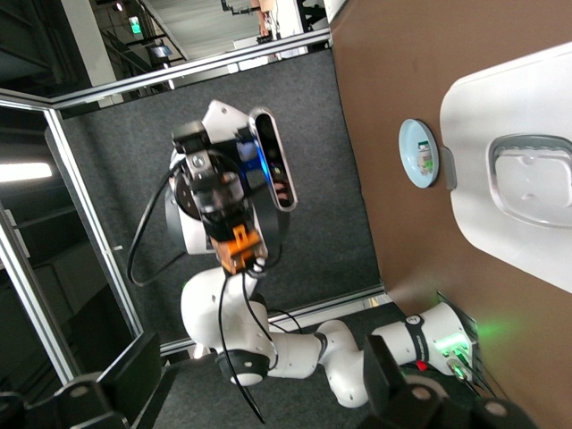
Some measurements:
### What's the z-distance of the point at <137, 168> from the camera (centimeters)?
Looks like 155.9cm.

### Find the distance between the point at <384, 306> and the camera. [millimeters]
It's 1645mm away.

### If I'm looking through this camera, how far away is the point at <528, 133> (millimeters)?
Close to 346mm.

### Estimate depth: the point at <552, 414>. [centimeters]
67.6cm, roughly.

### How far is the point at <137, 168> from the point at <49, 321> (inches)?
Approximately 30.1in.

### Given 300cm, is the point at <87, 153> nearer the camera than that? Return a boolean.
True

